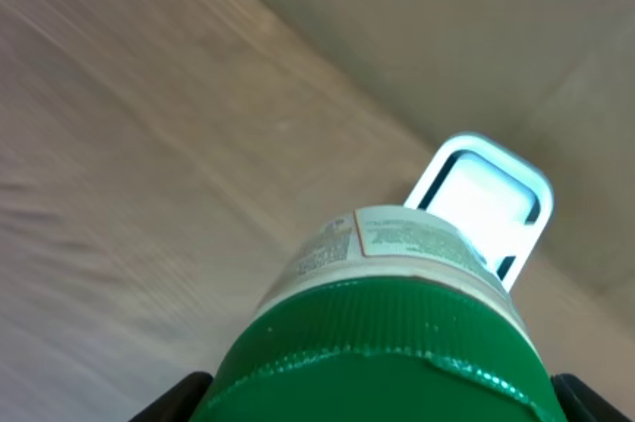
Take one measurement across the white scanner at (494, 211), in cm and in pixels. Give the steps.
Physical size: about 8.7 cm
Endpoints: (427, 166), (537, 239)
Apparent size = sqrt((537 - 427)^2 + (239 - 166)^2) = 132 px
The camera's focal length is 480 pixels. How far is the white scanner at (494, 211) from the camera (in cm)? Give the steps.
Distance from the camera = focal length * physical size / apparent size = 480 * 8.7 / 132 = 31.6 cm
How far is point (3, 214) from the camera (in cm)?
31.6
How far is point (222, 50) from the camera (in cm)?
41.8
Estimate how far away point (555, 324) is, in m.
0.38
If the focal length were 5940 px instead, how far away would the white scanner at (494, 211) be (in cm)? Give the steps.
Distance from the camera = focal length * physical size / apparent size = 5940 * 8.7 / 132 = 391.5 cm
